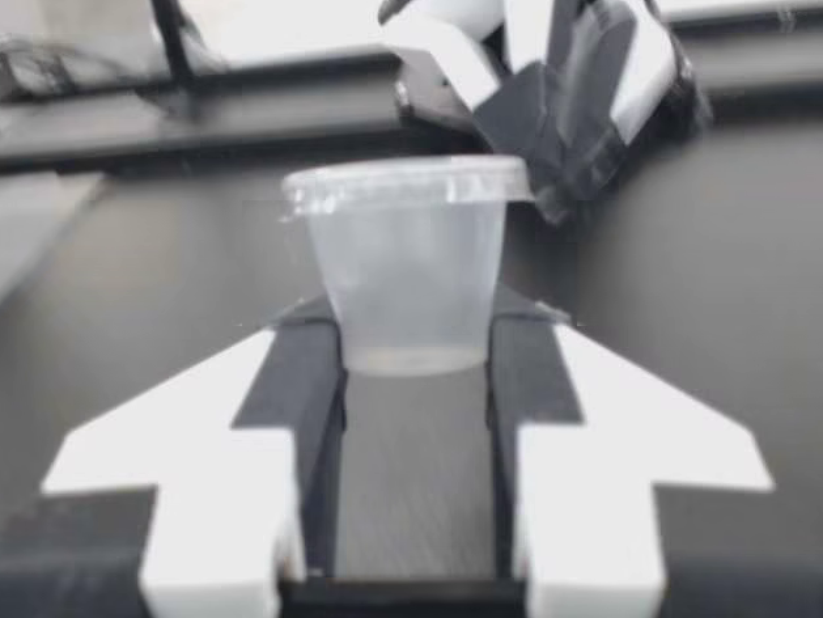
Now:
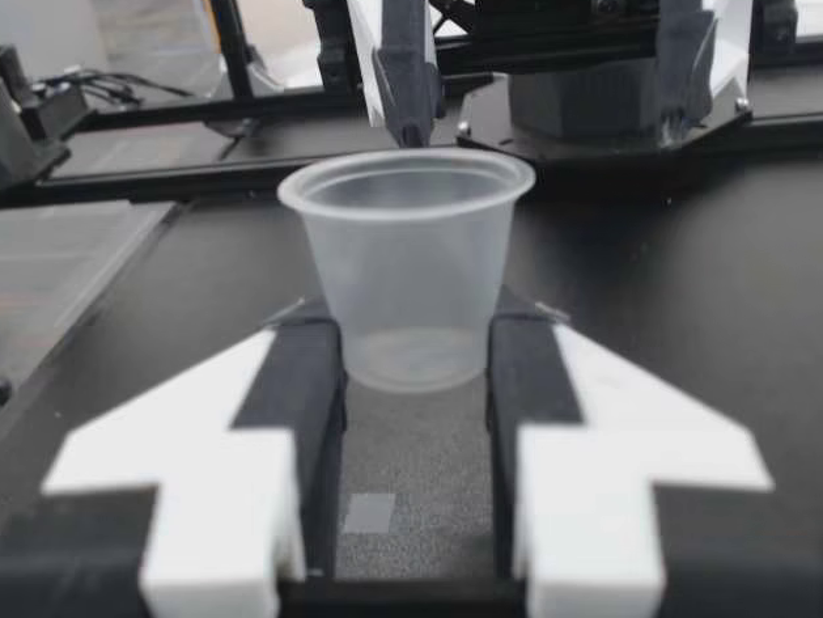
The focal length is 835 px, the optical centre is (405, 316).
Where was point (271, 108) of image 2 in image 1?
[208, 79]
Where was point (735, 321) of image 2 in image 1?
[677, 285]
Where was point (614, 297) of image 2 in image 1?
[554, 264]
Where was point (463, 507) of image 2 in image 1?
[394, 479]
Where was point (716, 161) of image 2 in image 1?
[659, 129]
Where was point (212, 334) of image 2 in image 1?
[137, 307]
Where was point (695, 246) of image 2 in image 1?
[637, 212]
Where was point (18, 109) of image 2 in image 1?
out of view
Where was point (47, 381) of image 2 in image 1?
out of view
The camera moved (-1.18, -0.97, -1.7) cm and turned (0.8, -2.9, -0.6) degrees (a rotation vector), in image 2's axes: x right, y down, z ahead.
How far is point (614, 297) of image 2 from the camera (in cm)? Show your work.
Match in image 1: (554, 264)
Lens distortion: small
Without the rotation = (554, 264) rotated by (-0.8, 2.9, 0.6) degrees = (598, 277)
Parallax in y = 277 − 297 = -20 px
Pixels from centre = 277 − 316 = -39 px
Depth = (focal length × move down − pixels from centre × move ahead) / parallax = (835 × (-0.97) − (-39) × (-1.7)) / (-20) = (-809.95 − 66.3) / (-20) = -876.25 / (-20) = 43.8 cm
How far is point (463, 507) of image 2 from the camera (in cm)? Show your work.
Match in image 1: (394, 479)
Lens distortion: small
Without the rotation = (394, 479) rotated by (-0.8, 2.9, 0.6) degrees = (435, 491)
Parallax in x = 435 − 463 = -28 px
Pixels from centre = 435 − 405 = 30 px
Depth = (focal length × move right − pixels from centre × move ahead) / parallax = (835 × (-1.18) − 30 × (-1.7)) / (-28) = (-985.3 − (-51)) / (-28) = -934.3 / (-28) = 33.4 cm
